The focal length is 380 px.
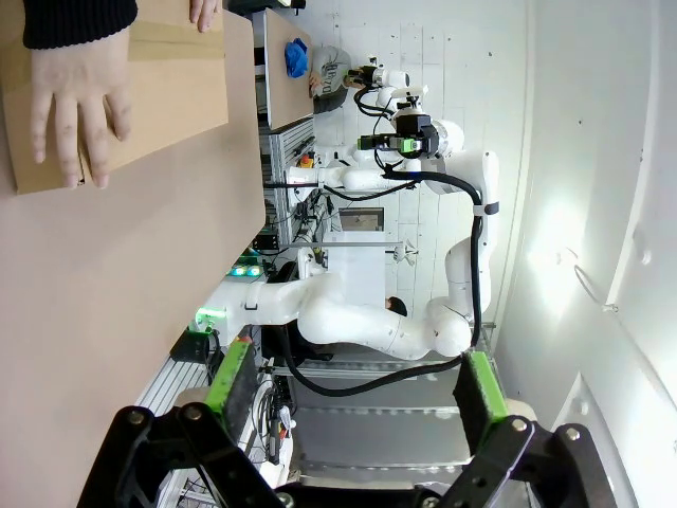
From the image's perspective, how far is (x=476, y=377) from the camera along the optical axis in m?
0.115

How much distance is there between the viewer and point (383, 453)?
276.9 cm

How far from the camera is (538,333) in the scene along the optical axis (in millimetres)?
2903

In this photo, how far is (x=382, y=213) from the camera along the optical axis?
9.417ft

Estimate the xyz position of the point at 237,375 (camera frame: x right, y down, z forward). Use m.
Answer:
(-0.032, 0.036, 0.114)

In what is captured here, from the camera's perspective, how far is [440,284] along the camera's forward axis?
3.667 m

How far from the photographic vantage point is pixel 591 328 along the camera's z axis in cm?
207.2

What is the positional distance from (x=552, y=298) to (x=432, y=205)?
133.5 cm

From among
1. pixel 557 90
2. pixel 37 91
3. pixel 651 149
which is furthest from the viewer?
pixel 557 90

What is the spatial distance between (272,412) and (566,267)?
7.486 feet

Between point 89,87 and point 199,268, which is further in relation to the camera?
point 199,268

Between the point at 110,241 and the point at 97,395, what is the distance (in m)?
0.202

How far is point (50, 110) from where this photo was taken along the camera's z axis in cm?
23.9

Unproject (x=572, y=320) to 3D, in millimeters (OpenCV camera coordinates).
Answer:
(1645, 425, 2337)

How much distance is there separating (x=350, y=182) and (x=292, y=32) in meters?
0.944

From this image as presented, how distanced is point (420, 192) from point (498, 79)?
1235mm

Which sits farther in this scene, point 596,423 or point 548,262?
point 548,262

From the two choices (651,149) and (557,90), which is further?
(557,90)

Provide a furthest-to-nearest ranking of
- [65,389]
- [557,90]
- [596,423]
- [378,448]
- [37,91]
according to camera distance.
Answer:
1. [378,448]
2. [557,90]
3. [596,423]
4. [65,389]
5. [37,91]

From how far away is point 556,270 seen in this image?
262.3 cm

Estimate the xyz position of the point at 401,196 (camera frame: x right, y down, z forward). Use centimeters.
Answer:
(55.3, -56.2, 334.5)

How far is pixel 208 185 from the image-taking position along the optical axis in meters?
0.746

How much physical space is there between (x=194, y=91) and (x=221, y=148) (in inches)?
13.63
